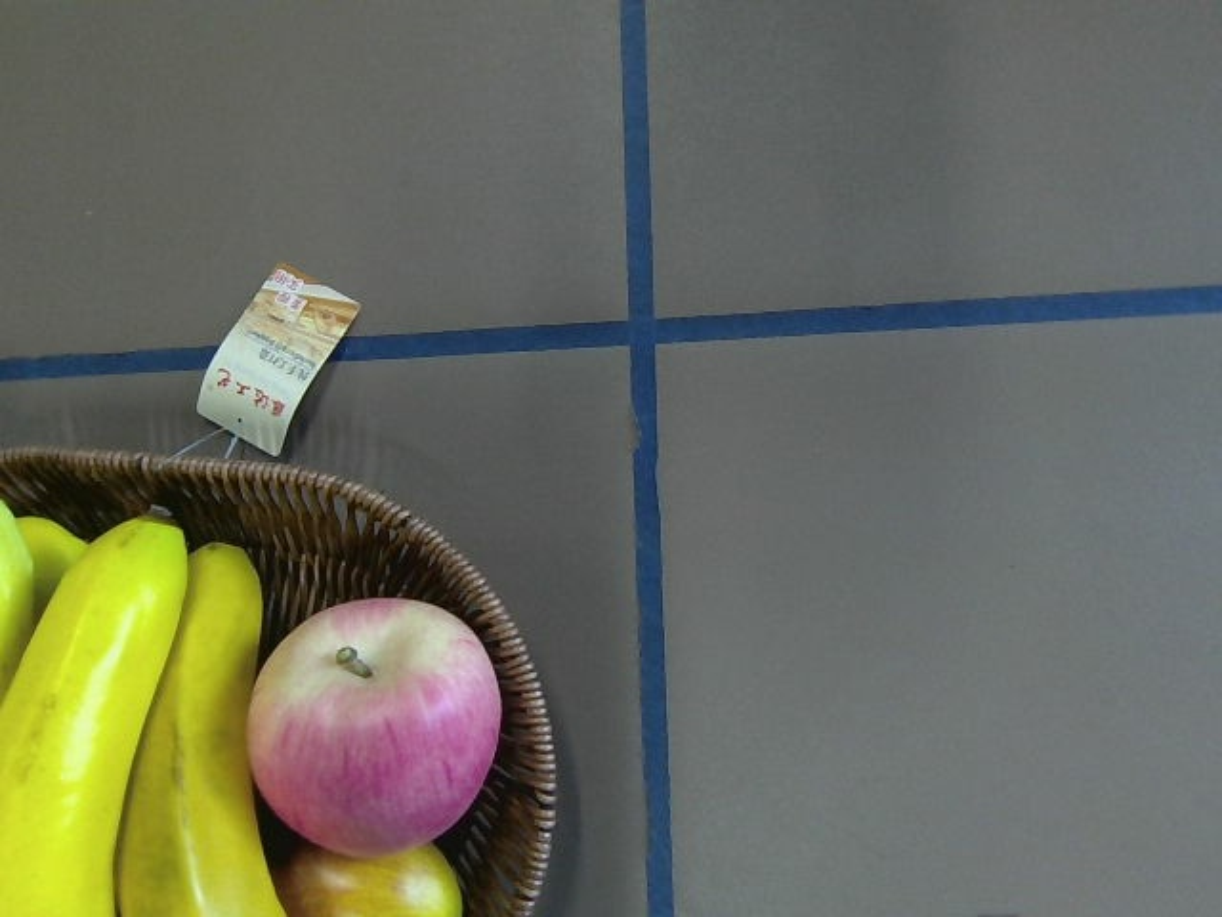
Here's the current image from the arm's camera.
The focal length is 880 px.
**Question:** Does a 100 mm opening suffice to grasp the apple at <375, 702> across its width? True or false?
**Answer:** True.

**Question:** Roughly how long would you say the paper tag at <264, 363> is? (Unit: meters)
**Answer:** Roughly 0.071 m.

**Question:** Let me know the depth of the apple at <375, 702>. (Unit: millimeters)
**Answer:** Roughly 274 mm.

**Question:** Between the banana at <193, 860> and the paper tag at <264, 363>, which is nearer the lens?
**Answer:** The banana.

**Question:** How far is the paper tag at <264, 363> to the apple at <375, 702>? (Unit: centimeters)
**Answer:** Roughly 15.9 cm.

